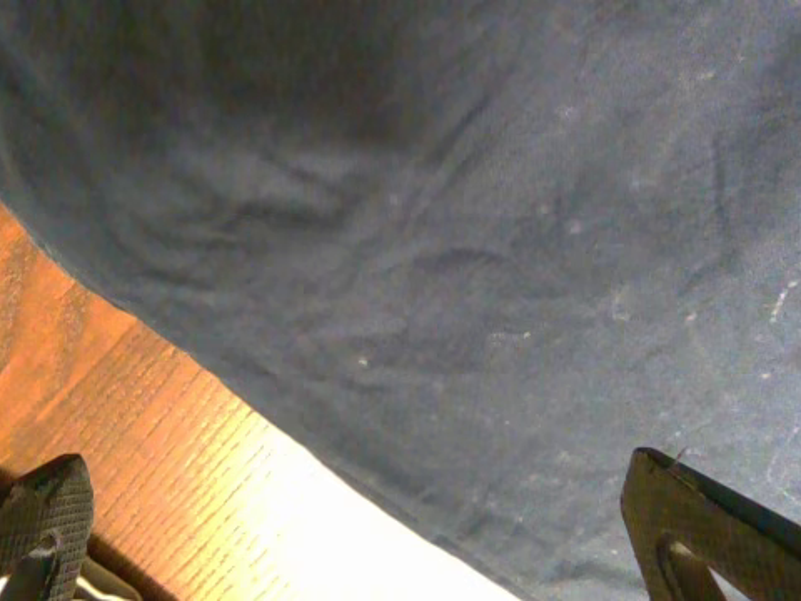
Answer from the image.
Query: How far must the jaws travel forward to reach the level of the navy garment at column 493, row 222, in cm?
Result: about 10.3 cm
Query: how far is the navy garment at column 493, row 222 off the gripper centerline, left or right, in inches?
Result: right 1.8 in
